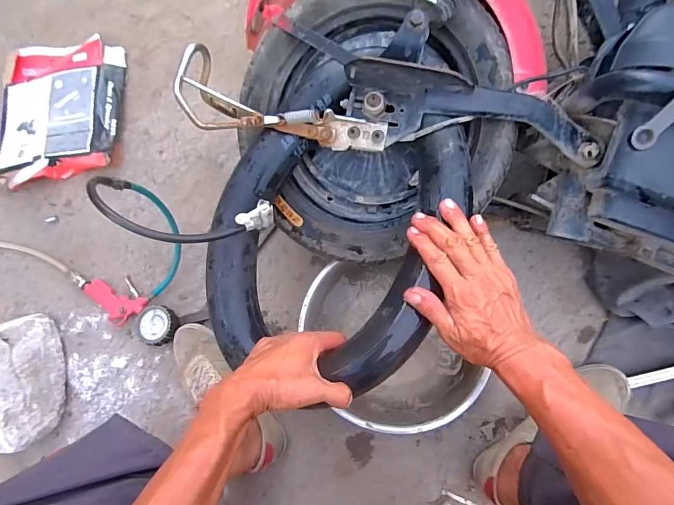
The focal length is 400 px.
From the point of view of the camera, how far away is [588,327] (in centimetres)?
65.0

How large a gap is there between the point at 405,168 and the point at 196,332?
0.436 metres

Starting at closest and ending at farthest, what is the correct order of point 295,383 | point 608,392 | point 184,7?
1. point 295,383
2. point 608,392
3. point 184,7

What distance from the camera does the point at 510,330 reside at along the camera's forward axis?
0.410m

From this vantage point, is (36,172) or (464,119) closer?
(464,119)

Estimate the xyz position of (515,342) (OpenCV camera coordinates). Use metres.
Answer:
(0.178, 0.091, 0.405)

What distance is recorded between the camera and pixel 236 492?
0.661 meters

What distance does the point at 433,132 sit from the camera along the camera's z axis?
0.481m

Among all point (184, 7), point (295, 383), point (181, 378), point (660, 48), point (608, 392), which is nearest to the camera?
point (295, 383)

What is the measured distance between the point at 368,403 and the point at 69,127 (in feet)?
2.479

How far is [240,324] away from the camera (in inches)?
19.81

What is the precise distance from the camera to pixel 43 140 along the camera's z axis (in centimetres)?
77.9

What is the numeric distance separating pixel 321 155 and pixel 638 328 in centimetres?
55.4

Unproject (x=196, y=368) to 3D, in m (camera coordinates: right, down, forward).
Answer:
(-0.242, 0.200, 0.665)

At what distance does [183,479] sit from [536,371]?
330mm

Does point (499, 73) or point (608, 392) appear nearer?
point (499, 73)

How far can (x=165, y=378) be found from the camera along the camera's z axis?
71.3 cm

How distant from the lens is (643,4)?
1.650 feet

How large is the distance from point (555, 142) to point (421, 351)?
1.095 ft

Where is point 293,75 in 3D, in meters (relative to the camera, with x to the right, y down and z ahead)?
(-0.059, -0.233, 0.554)

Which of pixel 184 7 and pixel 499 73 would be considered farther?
pixel 184 7

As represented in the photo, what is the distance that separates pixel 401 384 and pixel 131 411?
497 millimetres

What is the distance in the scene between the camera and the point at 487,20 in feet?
1.654
